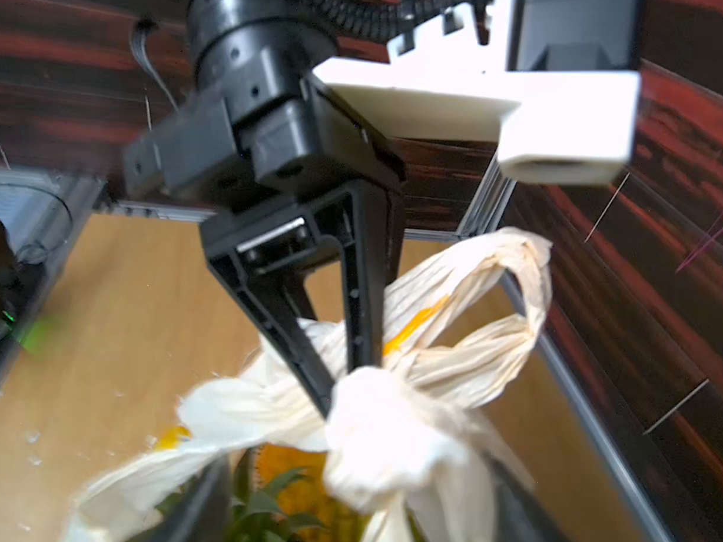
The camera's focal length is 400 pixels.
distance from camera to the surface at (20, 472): 359 mm
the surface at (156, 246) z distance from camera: 603 mm
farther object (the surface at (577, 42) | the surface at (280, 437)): the surface at (280, 437)
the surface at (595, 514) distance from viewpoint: 481 mm
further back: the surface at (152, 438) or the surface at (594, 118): the surface at (152, 438)
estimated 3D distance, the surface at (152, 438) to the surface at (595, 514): 506 mm
